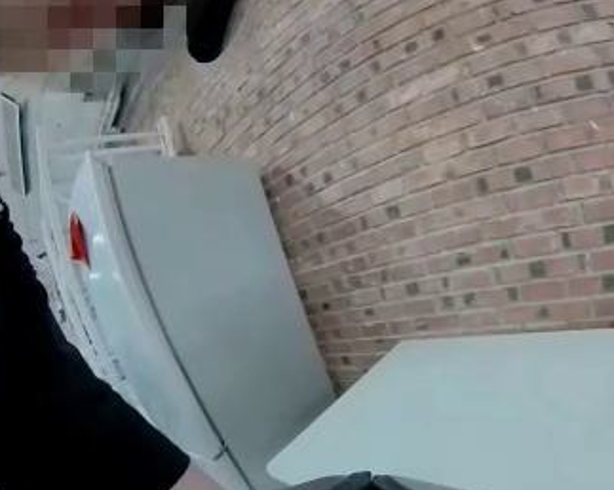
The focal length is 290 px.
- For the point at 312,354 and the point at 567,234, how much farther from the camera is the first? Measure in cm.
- 52.5 centimeters
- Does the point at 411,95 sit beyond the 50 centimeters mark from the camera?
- yes
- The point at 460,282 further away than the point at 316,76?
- no
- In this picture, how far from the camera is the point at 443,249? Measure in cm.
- 73.6 centimeters
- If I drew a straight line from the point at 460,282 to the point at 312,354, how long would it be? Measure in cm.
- 61.4 centimeters
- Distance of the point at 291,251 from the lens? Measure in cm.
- 113.0 centimeters
